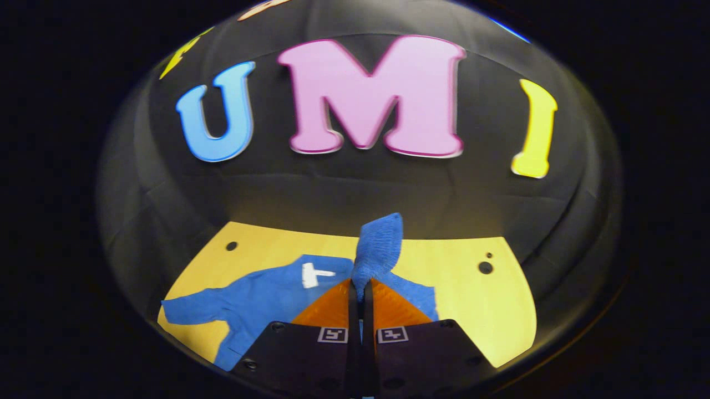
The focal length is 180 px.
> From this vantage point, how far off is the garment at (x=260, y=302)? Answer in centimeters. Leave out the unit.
34.4
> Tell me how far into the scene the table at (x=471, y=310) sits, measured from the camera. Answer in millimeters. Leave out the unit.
281
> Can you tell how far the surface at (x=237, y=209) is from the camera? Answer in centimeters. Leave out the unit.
57.8
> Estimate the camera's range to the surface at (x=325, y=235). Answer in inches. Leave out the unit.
23.1
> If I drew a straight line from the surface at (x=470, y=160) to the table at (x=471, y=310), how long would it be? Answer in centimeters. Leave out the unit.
39.7
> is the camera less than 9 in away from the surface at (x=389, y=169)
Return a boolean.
False
